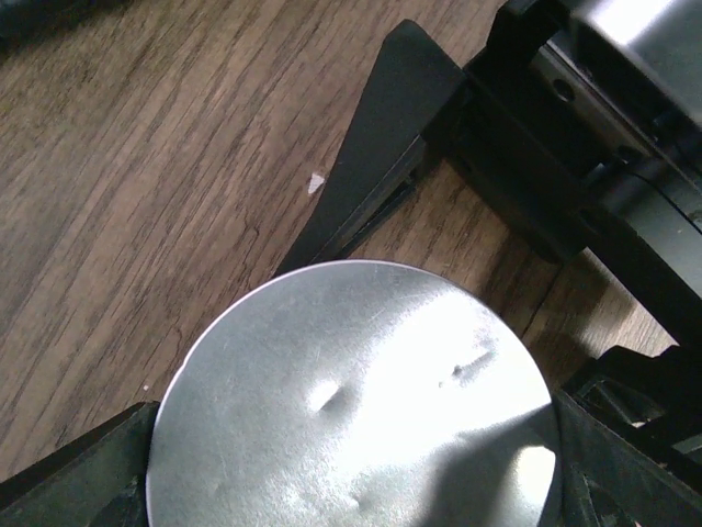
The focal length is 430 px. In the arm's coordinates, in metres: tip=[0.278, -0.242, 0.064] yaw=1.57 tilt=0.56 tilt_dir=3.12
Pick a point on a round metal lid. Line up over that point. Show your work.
Round metal lid: at (357, 394)
Spot straight below the gripper: (358, 424)
Gap right in the picture ≈ -0.001 m
Gap up in the picture ≈ 0.008 m
Picture right, in the arm's axes = (cos(yaw), sin(yaw)) = (cos(1.57), sin(1.57)) = (0.001, 1.000)
Picture up, in the arm's axes = (-sin(yaw), cos(yaw)) = (-1.000, 0.001)
Move = gap right × picture right + gap up × picture up = -0.001 × (0.001, 1.000) + 0.008 × (-1.000, 0.001) = (-0.008, -0.001) m
Goal = tip + move = (0.278, -0.242) + (-0.008, -0.001) = (0.270, -0.243) m
Distance to move = √((-0.008)² + (-0.001)²) = 0.008 m
Already lined up (within 0.02 m)? 0.008 < 0.02, so yes
